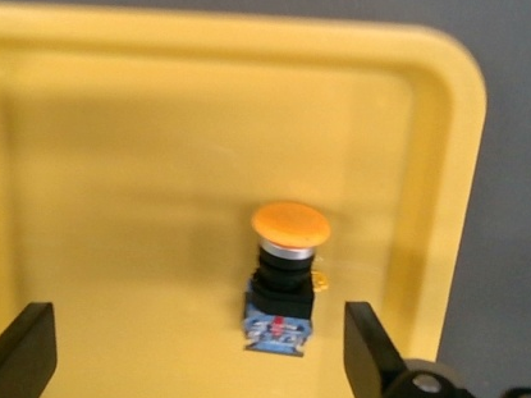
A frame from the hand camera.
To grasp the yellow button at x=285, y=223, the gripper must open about 38 millimetres.
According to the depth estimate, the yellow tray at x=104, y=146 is 268 millimetres from the camera.
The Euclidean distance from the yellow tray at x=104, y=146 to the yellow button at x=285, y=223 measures 105 millimetres.
